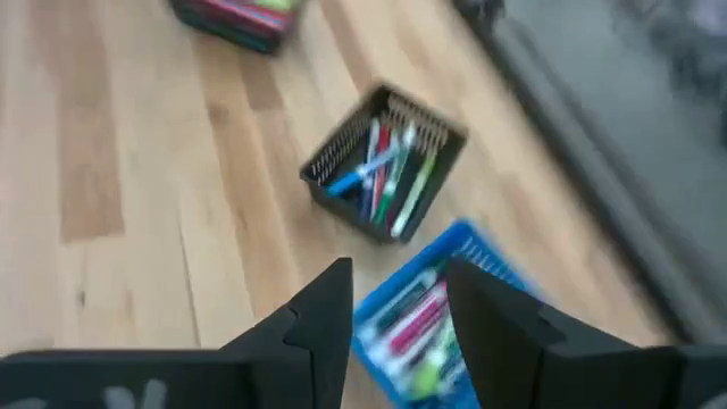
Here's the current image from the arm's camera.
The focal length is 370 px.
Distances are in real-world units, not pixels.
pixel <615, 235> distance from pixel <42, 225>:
566 millimeters
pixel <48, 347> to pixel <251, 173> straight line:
205 millimeters
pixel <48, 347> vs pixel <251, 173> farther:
pixel <251, 173>
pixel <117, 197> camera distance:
326 millimeters
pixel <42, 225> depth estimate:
302 millimeters
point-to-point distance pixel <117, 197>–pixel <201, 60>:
185 millimeters
